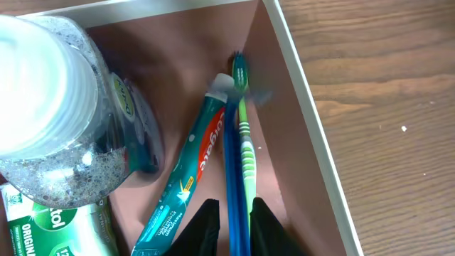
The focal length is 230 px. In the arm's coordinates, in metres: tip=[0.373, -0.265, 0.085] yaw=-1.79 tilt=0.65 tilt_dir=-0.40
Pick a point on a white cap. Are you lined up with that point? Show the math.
White cap: pixel (43, 92)
Going straight down, the gripper lands at: (212, 191)
Gap right in the picture ~ -0.055 m
Gap up in the picture ~ 0.036 m
Picture right, in the arm's axes = (cos(yaw), sin(yaw)) = (cos(-1.79), sin(-1.79)) = (-0.217, -0.976)
Picture up, in the arm's axes = (-sin(yaw), cos(yaw)) = (0.976, -0.217)
Move = gap right * picture right + gap up * picture up = -0.055 * (-0.217, -0.976) + 0.036 * (0.976, -0.217) = (0.047, 0.046) m
Target = tip + move = (0.373, -0.265) + (0.047, 0.046) = (0.420, -0.219) m
Distance to move = sqrt(0.047**2 + 0.046**2) = 0.066 m
Lined up (within 0.02 m)? 0.066 >= 0.02, so no
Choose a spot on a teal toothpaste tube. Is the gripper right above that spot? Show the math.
Teal toothpaste tube: pixel (193, 174)
Going straight down, the gripper lands at: (212, 191)
Gap right in the picture ~ -0.015 m
Gap up in the picture ~ 0.013 m
Picture right, in the arm's axes = (cos(yaw), sin(yaw)) = (cos(-1.79), sin(-1.79)) = (-0.217, -0.976)
Picture up, in the arm's axes = (-sin(yaw), cos(yaw)) = (0.976, -0.217)
Move = gap right * picture right + gap up * picture up = -0.015 * (-0.217, -0.976) + 0.013 * (0.976, -0.217) = (0.016, 0.012) m
Target = tip + move = (0.373, -0.265) + (0.016, 0.012) = (0.389, -0.253) m
Distance to move = sqrt(0.016**2 + 0.012**2) = 0.02000 m
Lined up (within 0.02 m)? 0.02000 >= 0.02, so no
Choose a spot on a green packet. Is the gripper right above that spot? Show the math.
Green packet: pixel (49, 227)
Going straight down, the gripper lands at: (212, 191)
Gap right in the picture ~ -0.102 m
Gap up in the picture ~ -0.020 m
Picture right, in the arm's axes = (cos(yaw), sin(yaw)) = (cos(-1.79), sin(-1.79)) = (-0.217, -0.976)
Picture up, in the arm's axes = (-sin(yaw), cos(yaw)) = (0.976, -0.217)
Move = gap right * picture right + gap up * picture up = -0.102 * (-0.217, -0.976) + (-0.020) * (0.976, -0.217) = (0.003, 0.104) m
Target = tip + move = (0.373, -0.265) + (0.003, 0.104) = (0.376, -0.161) m
Distance to move = sqrt(0.003**2 + 0.104**2) = 0.104 m
Lined up (within 0.02 m)? 0.104 >= 0.02, so no
